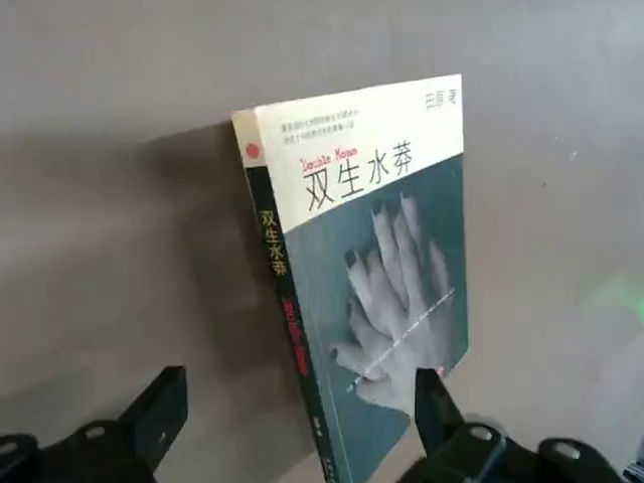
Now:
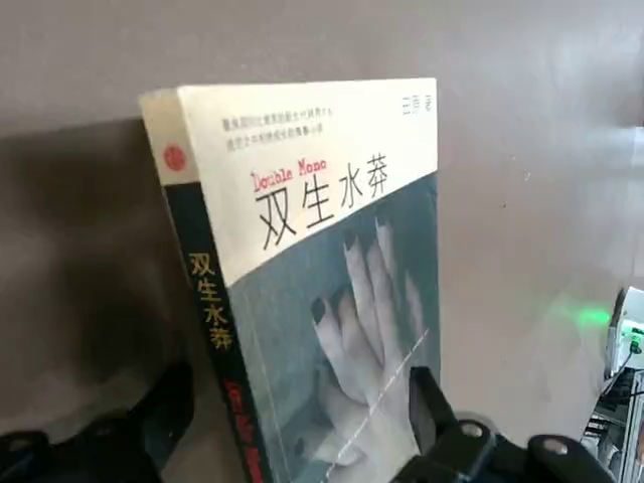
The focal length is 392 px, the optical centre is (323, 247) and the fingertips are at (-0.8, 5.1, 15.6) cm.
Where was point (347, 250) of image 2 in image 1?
[375, 215]
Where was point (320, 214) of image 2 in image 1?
[352, 188]
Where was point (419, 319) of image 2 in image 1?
[444, 278]
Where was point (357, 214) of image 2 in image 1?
[384, 189]
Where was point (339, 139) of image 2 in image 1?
[368, 131]
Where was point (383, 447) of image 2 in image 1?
[405, 373]
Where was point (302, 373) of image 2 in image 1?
[337, 301]
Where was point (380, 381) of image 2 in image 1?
[405, 323]
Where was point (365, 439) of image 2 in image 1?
[389, 364]
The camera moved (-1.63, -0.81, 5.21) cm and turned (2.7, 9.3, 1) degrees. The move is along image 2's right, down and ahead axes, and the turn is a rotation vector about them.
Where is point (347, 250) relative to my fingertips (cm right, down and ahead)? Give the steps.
Match in image 1: (375, 215)
Lens distortion: small
With the camera's turn undone = (375, 215) rotated by (-2.7, -9.3, -1) degrees = (311, 233)
Disparity in x = 311 - 347 = -36 px
Pixels from centre = 311 - 323 = -12 px
Depth = (focal length * move right - pixels from centre * move ahead) / disparity = (392 * (-1.63) - (-12) * 5.21) / (-36) = (-638.96 - (-62.52)) / (-36) = -576.44 / (-36) = 16.0 cm
Right of the camera = (x - centre x) * depth / focal length = (347 - 323) * 16.0 / 392 = 1.0 cm
Down from the camera = (y - centre y) * depth / focal length = (250 - 247) * 16.0 / 392 = 0.1 cm
From the fingertips = (right, down, depth) - fingertips = (1.0, 0.1, 16.0) - (-0.8, 5.1, 15.6) = (1.8, -5.0, 0.4) cm
Would closing now pinch that exact spot? no
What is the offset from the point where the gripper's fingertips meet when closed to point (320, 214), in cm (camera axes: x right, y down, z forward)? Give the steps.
Match in image 1: (352, 188)
Lens distortion: small
With the camera's turn undone = (352, 188) rotated by (-2.7, -9.3, -1) degrees = (287, 207)
Disparity in x = 287 - 320 = -33 px
Pixels from centre = 287 - 323 = -36 px
Depth = (focal length * move right - pixels from centre * move ahead) / disparity = (392 * (-1.63) - (-36) * 5.21) / (-33) = (-638.96 - (-187.56)) / (-33) = -451.4 / (-33) = 13.7 cm
Right of the camera = (x - centre x) * depth / focal length = (320 - 323) * 13.7 / 392 = -0.1 cm
Down from the camera = (y - centre y) * depth / focal length = (214 - 247) * 13.7 / 392 = -1.2 cm
From the fingertips = (right, down, depth) - fingertips = (-0.1, -1.2, 13.7) - (-0.8, 5.1, 15.6) = (0.7, -6.3, -1.9) cm
Would closing now pinch that exact spot? no
